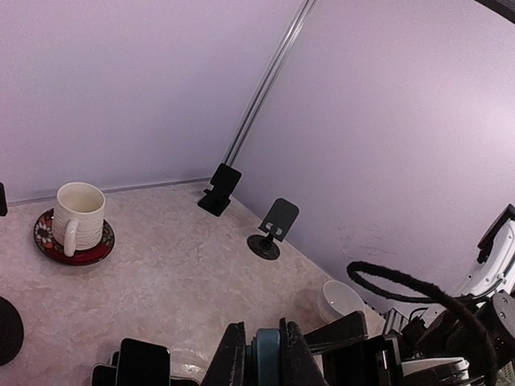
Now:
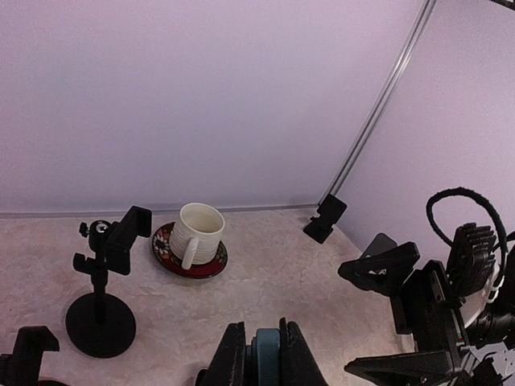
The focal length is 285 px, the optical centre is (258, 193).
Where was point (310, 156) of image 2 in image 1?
[199, 125]
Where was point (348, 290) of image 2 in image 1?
[252, 262]
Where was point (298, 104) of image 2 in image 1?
[183, 70]
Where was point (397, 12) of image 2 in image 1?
out of view
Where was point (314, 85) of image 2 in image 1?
[199, 49]
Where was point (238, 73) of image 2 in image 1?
[115, 38]
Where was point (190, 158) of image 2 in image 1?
[68, 135]
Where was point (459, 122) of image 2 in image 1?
[357, 81]
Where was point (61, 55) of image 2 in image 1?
out of view
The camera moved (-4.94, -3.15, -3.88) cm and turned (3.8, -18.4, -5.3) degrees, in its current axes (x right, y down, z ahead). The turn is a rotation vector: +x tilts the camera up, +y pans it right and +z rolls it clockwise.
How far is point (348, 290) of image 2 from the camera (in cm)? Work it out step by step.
In image 1: (252, 262)
Lens distortion: too large to triangulate
Depth ≈ 67.1 cm
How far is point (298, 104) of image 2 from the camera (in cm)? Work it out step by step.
In image 1: (183, 70)
Lens distortion: too large to triangulate
Depth ≈ 70.1 cm
